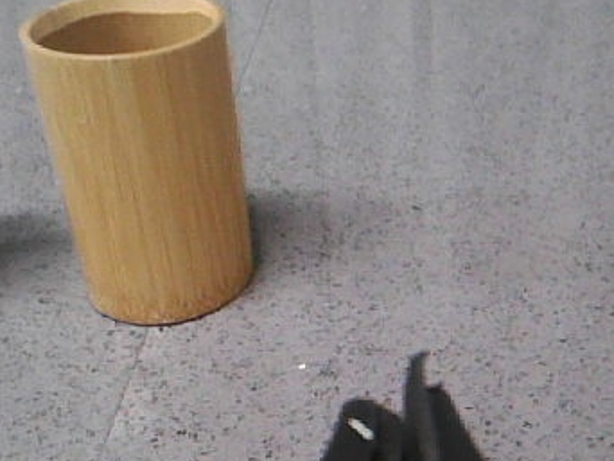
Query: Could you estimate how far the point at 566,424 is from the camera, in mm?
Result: That's 342 mm.
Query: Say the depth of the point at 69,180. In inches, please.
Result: I'd say 14.7 in.
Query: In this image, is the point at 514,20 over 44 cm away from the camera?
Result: Yep.
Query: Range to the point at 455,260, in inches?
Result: It's roughly 17.2 in from the lens.
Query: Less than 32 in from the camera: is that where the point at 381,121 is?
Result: Yep.
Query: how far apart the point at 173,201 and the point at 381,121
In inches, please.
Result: Approximately 8.9 in.
